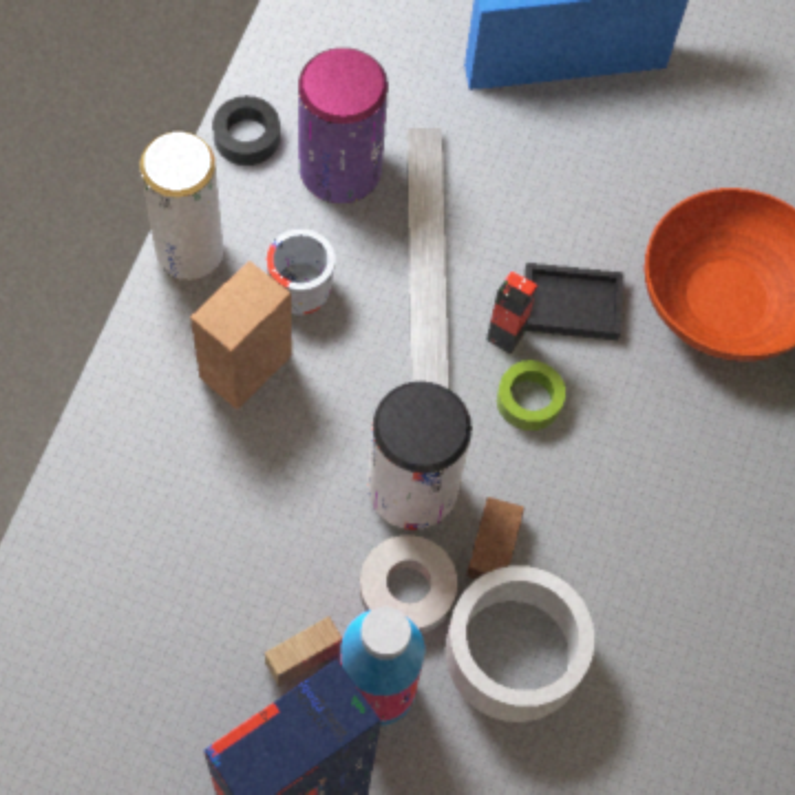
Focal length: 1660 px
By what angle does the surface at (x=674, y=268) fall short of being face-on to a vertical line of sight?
32 degrees.
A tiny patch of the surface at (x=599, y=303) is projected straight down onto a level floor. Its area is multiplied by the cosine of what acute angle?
0 degrees.
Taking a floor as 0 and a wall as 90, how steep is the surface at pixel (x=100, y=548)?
0 degrees.
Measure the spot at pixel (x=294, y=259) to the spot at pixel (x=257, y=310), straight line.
12.9 centimetres.
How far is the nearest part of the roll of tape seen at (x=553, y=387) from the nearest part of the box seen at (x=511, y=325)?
1.5 centimetres.
